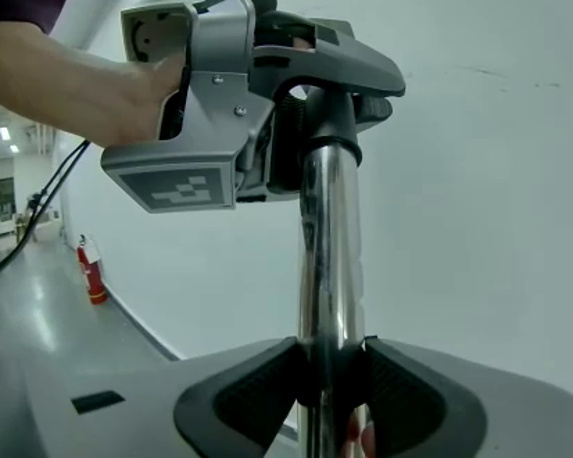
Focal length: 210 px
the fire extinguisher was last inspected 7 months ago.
- Looking at this photo, what's the depth of the spot at x=497, y=297? Answer in centimeters. Use a full sentence.
- The spot at x=497, y=297 lies at roughly 19.4 cm from the camera.
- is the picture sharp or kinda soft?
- a bit soft and grainy
- How much distance separates the camera from the spot seen at x=326, y=117? Answer in centimeters. Use a full sentence.
- The spot seen at x=326, y=117 is at a depth of 11.0 cm.
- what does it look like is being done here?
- someone seems to be using hand-held grippers to hold or handle a shiny metal pole.
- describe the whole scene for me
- two grey grippers with black parts are holding a shiny metal tube upright, and a person's arm reaches in from the left to the upper one. behind them is a plain pale wall, with a red fire extinguisher on the floor off to the left. further back on the left there's a bright indoor space with a shiny grey floor.
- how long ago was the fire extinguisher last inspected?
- 7 months ago
